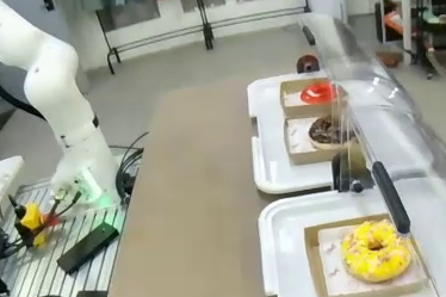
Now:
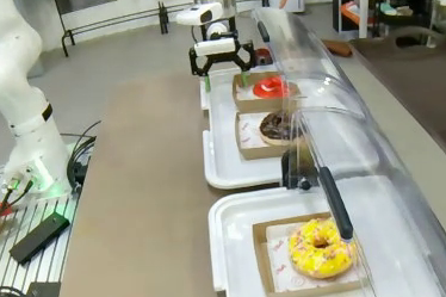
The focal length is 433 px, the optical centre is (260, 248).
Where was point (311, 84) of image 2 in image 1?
[360, 85]
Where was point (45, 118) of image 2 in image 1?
[95, 126]
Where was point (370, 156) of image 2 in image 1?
[424, 157]
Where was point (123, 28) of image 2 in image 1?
[168, 45]
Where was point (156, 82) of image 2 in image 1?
[203, 92]
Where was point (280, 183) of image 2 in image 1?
[332, 186]
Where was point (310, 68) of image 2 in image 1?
[358, 68]
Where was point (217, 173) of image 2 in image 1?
[267, 178]
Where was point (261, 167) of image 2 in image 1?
[312, 171]
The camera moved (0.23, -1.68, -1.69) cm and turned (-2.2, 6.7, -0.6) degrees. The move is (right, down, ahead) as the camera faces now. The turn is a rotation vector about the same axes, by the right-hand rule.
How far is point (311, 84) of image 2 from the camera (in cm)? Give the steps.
Same point in image 1: (360, 85)
Lens distortion: too large to triangulate
Depth ≈ 61.8 cm
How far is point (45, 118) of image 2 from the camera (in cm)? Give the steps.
Same point in image 1: (95, 126)
Lens distortion: too large to triangulate
Depth ≈ 92.9 cm
